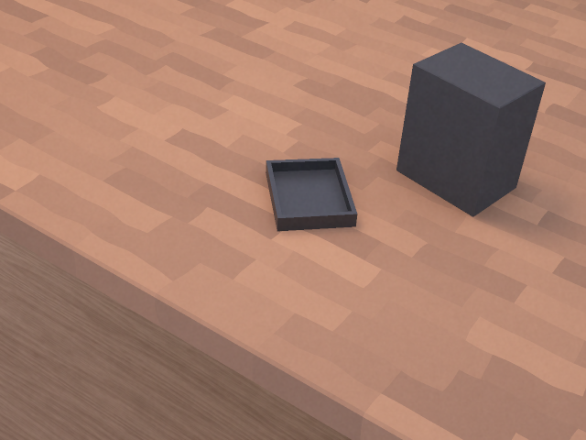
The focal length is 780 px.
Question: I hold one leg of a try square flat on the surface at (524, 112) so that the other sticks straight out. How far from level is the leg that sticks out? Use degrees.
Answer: about 0 degrees

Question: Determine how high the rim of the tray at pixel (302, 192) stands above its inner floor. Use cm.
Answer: about 0.9 cm

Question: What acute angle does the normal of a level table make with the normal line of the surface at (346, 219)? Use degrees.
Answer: about 89 degrees

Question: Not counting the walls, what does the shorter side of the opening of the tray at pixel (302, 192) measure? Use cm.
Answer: about 5.2 cm

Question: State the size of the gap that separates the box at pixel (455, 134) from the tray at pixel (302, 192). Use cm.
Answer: about 4.8 cm

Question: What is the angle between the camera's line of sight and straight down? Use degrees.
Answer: about 51 degrees

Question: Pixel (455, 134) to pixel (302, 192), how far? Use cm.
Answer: about 12.4 cm

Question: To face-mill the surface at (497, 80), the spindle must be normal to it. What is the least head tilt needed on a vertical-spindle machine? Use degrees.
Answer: about 0 degrees

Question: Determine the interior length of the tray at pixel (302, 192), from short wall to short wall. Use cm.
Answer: about 6.5 cm

